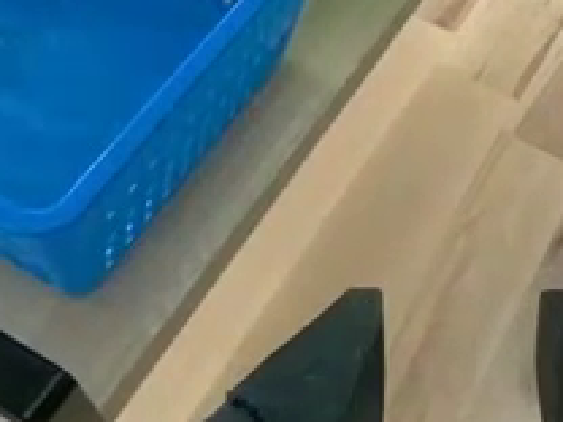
estimated depth of the surface at column 185, row 22:
24.8 cm.
shallower of the surface at column 198, row 131 and the surface at column 458, row 252:
The surface at column 198, row 131.
the surface at column 507, row 399 z-depth:
34.5 cm.
the surface at column 507, row 399 to the surface at column 185, row 22 straight line:
19.9 cm.
nearer the camera, the surface at column 63, row 261 or the surface at column 355, row 206:
The surface at column 63, row 261.
the surface at column 542, row 285 distance to camera:
37.2 cm.
